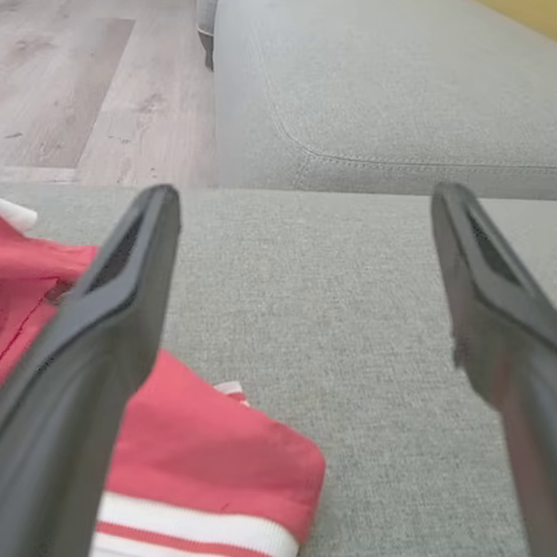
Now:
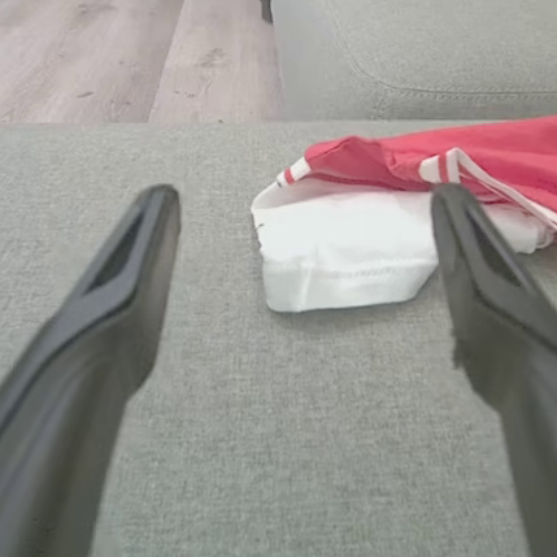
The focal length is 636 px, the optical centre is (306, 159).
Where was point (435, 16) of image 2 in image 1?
[362, 83]
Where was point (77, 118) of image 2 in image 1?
[3, 160]
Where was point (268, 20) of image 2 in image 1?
[210, 68]
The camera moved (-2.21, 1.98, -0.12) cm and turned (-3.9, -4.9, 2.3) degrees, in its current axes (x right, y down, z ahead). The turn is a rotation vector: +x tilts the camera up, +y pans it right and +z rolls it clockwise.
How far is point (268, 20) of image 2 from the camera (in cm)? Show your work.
In image 1: (210, 68)
Lens distortion: small
Without the rotation = (210, 68) rotated by (3.9, 4.9, -2.3) degrees = (260, 27)
Shift in x = 260 − 268 = -8 px, too small to triangulate
Depth ≈ 183.3 cm
